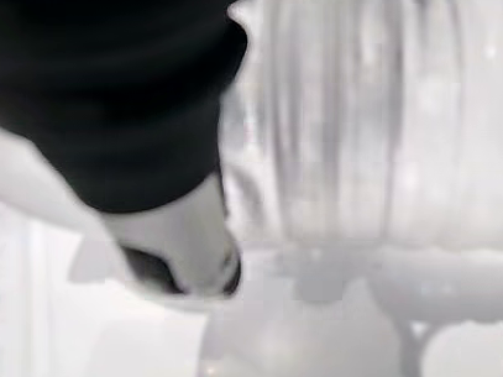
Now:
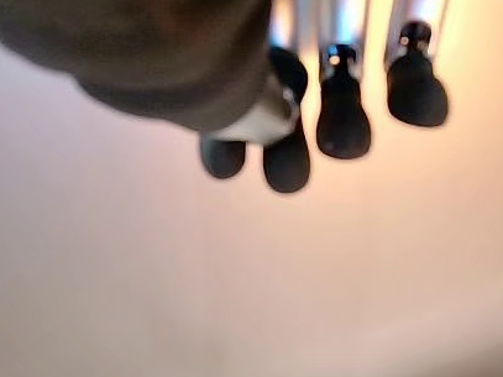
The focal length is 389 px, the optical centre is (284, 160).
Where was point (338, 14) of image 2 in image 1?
moved
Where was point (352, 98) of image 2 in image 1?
moved
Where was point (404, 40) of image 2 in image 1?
moved
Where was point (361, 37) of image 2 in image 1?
moved
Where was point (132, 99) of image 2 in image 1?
on the gripper
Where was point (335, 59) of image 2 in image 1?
moved
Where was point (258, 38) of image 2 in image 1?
on the gripper
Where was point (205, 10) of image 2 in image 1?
on the gripper
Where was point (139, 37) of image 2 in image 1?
on the gripper
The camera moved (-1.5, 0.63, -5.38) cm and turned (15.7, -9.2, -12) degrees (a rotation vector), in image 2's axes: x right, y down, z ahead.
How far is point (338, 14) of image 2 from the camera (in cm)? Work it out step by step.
In image 1: it moved, so can't triangulate
Depth ≈ 12.7 cm
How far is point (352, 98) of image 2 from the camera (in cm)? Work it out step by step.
In image 1: it moved, so can't triangulate
Depth ≈ 12.5 cm
